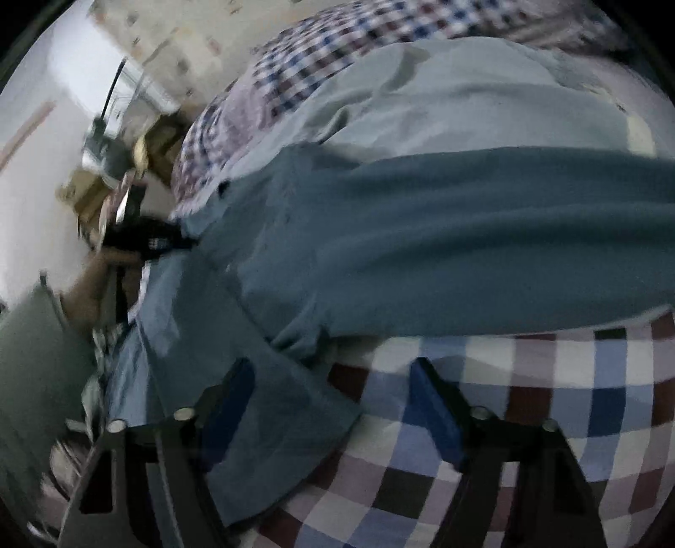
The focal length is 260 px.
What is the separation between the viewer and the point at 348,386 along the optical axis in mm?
136

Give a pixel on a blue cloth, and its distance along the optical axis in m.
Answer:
(262, 422), 0.132 m

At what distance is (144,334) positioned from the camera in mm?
310

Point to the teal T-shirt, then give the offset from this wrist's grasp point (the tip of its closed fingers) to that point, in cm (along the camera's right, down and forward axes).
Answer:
(443, 236), offset (5.3, -6.3, -1.2)

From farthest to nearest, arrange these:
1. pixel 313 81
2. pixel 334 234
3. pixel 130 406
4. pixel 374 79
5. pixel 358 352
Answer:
pixel 313 81 → pixel 374 79 → pixel 130 406 → pixel 334 234 → pixel 358 352

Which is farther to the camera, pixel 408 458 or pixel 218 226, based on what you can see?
pixel 218 226

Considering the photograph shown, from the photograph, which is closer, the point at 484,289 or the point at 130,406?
the point at 484,289

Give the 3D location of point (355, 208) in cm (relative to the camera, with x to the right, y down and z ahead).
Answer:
(1.5, -5.6, 16.8)

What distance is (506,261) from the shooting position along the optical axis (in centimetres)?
10.0

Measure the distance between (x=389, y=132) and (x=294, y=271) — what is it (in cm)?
18.3

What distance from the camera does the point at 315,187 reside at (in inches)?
7.44

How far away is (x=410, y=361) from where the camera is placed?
0.12 metres

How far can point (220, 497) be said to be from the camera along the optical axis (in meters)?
0.11

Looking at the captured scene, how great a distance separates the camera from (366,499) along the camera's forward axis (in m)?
0.10

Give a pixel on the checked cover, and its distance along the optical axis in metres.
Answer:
[527, 401], 0.086 metres

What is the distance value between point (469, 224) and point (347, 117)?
0.30m

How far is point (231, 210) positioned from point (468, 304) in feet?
1.08

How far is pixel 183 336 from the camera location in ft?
0.76

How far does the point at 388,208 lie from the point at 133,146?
5.661ft

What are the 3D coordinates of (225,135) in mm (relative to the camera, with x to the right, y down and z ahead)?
(-320, -465, 619)
